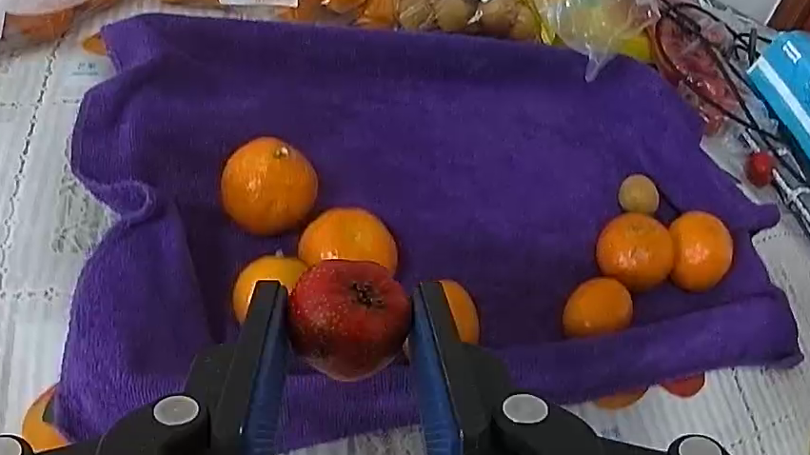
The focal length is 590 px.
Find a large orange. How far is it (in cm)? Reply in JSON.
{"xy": [354, 234], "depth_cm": 23.8}
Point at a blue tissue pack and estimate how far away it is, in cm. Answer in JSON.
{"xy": [798, 79], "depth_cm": 38.2}
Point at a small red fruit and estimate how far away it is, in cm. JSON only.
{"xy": [348, 311], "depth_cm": 10.7}
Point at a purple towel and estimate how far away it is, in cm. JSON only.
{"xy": [486, 152], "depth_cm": 33.3}
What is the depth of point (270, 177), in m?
0.246
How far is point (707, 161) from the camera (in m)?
0.318
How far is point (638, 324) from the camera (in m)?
0.263
